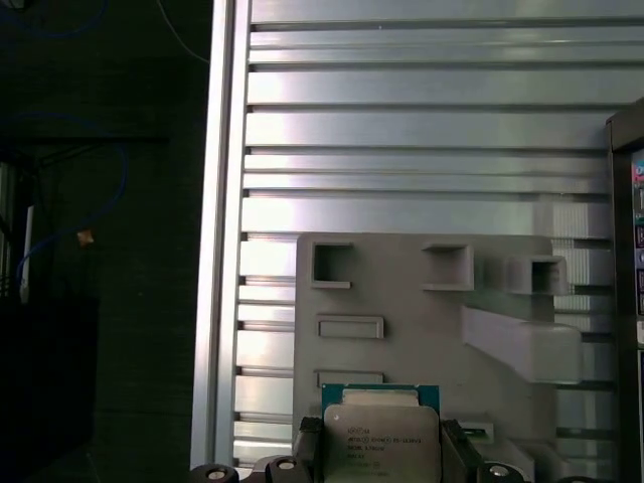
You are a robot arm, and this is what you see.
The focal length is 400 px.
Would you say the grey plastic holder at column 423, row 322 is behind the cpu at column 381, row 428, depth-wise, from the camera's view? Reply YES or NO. YES
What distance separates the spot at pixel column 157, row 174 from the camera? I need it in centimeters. It's 119.7 cm away.
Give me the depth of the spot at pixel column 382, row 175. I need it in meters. 0.351 m.
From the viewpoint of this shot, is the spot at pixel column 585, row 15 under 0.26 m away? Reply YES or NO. NO
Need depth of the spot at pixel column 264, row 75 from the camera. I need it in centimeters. I'd estimate 36.5 cm.
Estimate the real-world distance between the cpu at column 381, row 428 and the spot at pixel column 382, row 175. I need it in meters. Approximately 0.254 m.
